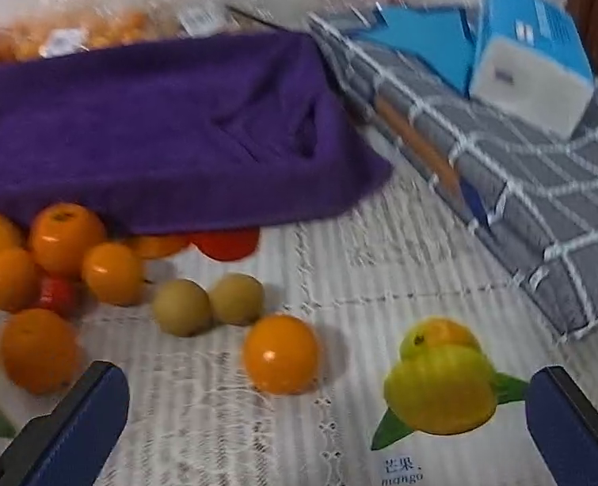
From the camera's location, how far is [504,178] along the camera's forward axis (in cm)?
24.0

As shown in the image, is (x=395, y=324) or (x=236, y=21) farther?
(x=236, y=21)

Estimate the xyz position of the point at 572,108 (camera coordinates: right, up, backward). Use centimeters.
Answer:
(19.9, 9.8, -30.7)

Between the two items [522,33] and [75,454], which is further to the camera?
[522,33]

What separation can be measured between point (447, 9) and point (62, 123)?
37.3cm

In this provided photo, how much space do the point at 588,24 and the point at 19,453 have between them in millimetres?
728

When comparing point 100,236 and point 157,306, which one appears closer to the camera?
point 157,306

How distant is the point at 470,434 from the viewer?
0.188 m

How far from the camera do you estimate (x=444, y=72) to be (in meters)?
0.354

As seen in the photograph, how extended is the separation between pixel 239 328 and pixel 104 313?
0.074m

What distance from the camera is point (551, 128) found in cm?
32.5

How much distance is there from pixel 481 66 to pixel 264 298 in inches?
8.80

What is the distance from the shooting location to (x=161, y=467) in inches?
7.15

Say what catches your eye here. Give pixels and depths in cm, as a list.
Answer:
- small red fruit (57, 293): 22.8 cm
- blue tissue box (527, 63): 29.8 cm
- purple towel (153, 125): 35.5 cm
- lone orange (280, 351): 19.7 cm

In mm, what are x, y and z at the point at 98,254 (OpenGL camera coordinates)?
(-102, -6, -234)

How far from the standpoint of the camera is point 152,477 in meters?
0.178

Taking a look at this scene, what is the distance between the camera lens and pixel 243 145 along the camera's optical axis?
0.327m

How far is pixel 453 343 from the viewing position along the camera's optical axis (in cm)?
22.3
